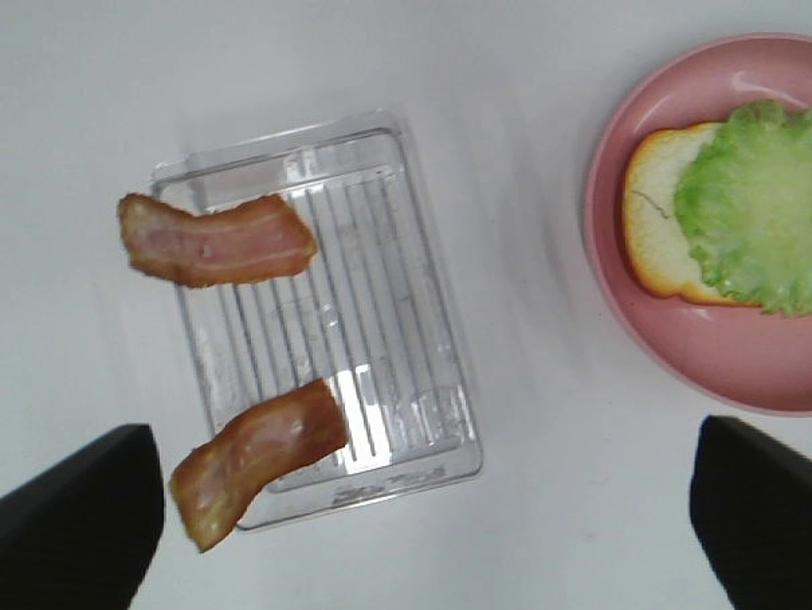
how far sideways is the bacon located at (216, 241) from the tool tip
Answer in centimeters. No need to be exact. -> Left 12 centimeters.
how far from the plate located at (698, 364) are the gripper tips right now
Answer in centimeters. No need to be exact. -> ~29 centimeters.
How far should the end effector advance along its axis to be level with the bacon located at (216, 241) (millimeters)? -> ~267 millimeters.
